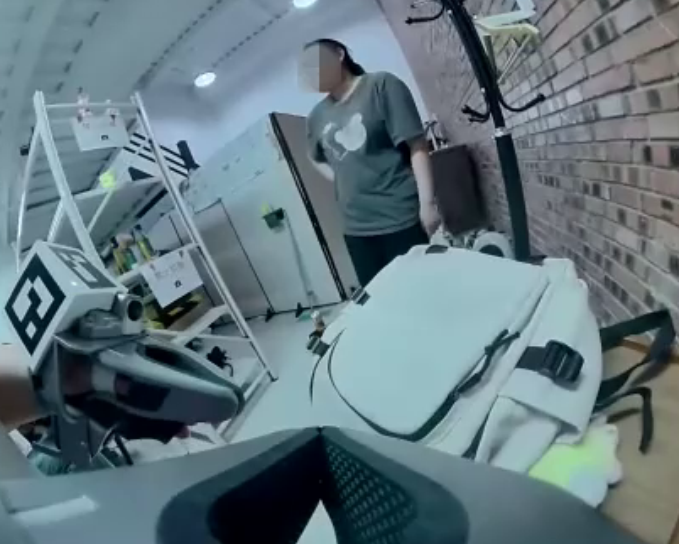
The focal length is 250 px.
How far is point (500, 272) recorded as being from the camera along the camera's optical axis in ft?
0.949

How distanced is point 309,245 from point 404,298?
1.919 metres

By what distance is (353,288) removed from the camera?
248.1 cm

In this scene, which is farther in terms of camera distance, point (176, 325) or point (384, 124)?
point (176, 325)

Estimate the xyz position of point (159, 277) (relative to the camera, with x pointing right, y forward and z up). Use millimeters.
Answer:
(-827, 1025, -7)

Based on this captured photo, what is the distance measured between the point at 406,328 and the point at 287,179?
6.579 feet

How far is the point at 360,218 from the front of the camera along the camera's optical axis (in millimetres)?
1071

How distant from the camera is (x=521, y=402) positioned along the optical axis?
16.6 cm

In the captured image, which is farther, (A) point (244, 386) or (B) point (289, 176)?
(B) point (289, 176)

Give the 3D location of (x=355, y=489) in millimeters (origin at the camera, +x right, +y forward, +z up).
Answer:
(7, 72, -77)

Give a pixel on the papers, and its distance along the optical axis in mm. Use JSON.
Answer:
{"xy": [169, 274], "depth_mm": 1082}

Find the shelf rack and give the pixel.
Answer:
(43, 149)

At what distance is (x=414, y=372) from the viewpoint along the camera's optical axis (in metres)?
0.257

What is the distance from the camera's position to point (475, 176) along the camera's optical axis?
232.7 centimetres

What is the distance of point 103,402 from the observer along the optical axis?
11.8 cm

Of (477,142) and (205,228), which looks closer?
(477,142)

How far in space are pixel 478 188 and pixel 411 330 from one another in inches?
101.40

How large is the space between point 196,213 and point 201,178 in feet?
1.332

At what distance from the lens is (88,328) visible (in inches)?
4.64
